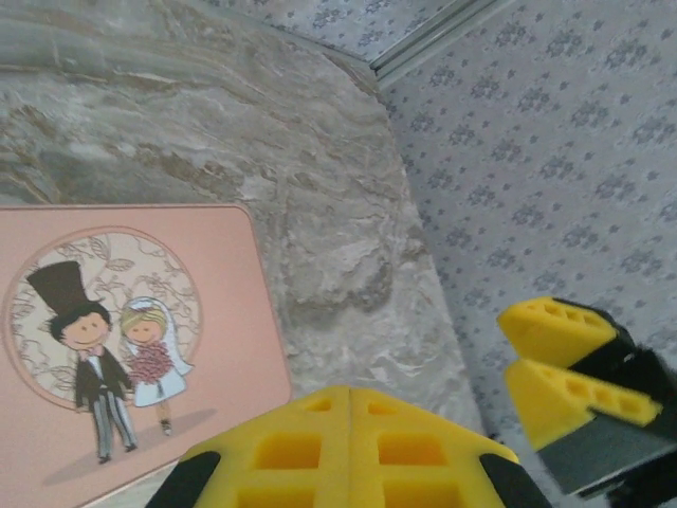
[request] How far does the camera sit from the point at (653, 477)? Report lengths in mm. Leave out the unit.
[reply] 192
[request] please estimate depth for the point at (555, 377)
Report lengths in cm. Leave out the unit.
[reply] 19.6
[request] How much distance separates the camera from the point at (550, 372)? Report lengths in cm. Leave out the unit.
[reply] 19.8
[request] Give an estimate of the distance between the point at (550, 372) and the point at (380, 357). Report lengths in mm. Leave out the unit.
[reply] 388
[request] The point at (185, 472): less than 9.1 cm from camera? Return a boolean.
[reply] true
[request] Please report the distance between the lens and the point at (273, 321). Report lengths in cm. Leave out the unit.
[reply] 35.4
